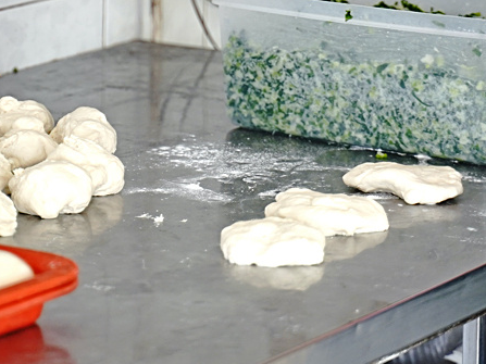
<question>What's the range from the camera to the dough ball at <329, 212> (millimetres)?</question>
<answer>Somewhere near 2229 millimetres.</answer>
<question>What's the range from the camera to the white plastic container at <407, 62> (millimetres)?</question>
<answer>Somewhere near 2420 millimetres.</answer>
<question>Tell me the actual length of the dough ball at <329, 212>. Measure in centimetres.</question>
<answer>close to 11.4 centimetres</answer>
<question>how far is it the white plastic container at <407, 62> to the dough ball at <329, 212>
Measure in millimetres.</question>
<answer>Approximately 251 millimetres.</answer>
